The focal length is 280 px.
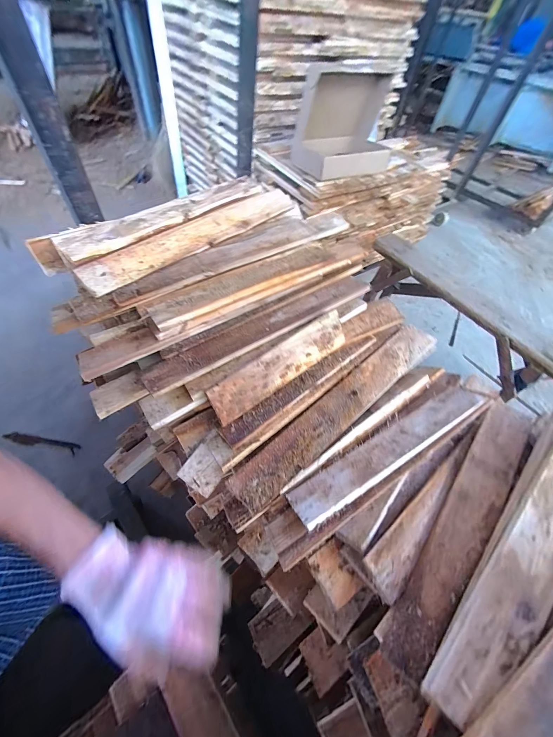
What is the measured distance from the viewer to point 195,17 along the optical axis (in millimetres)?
1326

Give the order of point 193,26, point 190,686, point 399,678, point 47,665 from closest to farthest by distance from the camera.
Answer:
1. point 399,678
2. point 190,686
3. point 47,665
4. point 193,26

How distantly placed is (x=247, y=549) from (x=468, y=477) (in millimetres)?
413

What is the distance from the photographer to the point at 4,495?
0.945ft

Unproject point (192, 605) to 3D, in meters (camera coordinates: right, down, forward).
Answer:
(-0.096, 0.269, 0.320)

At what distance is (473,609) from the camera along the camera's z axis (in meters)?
0.35

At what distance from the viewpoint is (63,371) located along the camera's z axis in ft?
4.75

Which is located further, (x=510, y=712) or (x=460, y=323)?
(x=460, y=323)

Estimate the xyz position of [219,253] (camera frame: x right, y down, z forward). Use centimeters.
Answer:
(-12.4, -25.2, 61.6)

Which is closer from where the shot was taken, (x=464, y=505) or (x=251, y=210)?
(x=464, y=505)

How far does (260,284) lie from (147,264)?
0.745 ft

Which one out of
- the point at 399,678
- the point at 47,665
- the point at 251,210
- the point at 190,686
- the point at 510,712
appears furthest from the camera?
the point at 47,665

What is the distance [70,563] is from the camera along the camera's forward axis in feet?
1.00

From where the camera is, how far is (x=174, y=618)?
0.30 meters

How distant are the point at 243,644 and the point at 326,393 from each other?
0.59 metres

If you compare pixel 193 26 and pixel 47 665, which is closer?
pixel 47 665

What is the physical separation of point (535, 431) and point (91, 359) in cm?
81.8

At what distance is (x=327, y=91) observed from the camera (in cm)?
110.0

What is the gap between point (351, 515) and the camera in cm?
44.4

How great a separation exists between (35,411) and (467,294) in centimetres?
202.5

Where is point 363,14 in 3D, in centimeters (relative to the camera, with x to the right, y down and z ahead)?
(38.2, -155.0, 123.3)

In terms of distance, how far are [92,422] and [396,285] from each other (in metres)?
1.69

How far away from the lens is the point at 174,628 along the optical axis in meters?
0.30
